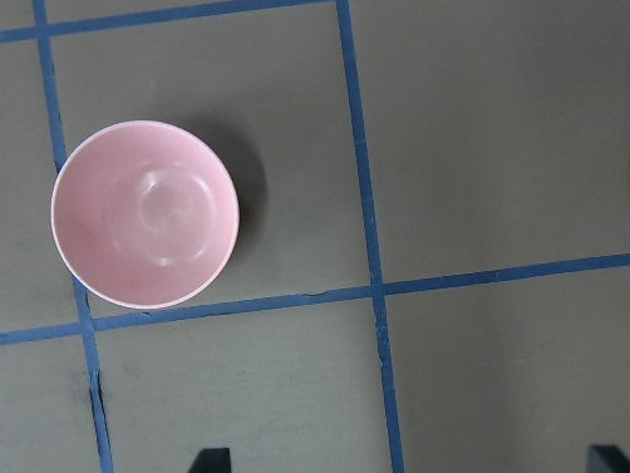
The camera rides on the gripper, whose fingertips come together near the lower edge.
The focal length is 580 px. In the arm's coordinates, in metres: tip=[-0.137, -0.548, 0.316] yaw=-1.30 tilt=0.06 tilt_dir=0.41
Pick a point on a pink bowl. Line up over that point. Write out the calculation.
Pink bowl: at (146, 208)
Where the gripper would land: (378, 302)
Offset right in the image ≈ -0.184 m
Offset up in the image ≈ 0.078 m
Image right, in the arm's axes = (cos(yaw), sin(yaw)) = (cos(-1.30), sin(-1.30)) = (0.267, -0.964)
Image up, in the arm's axes = (-sin(yaw), cos(yaw)) = (0.964, 0.267)
Move = offset right × image right + offset up × image up = -0.184 × (0.267, -0.964) + 0.078 × (0.964, 0.267) = (0.026, 0.198) m
New position = tip + move = (-0.137, -0.548) + (0.026, 0.198) = (-0.111, -0.350) m
Length of the move = √(0.026² + 0.198²) = 0.200 m
Lined up to begin with (within 0.02 m)? 0.200 ≥ 0.02, so no
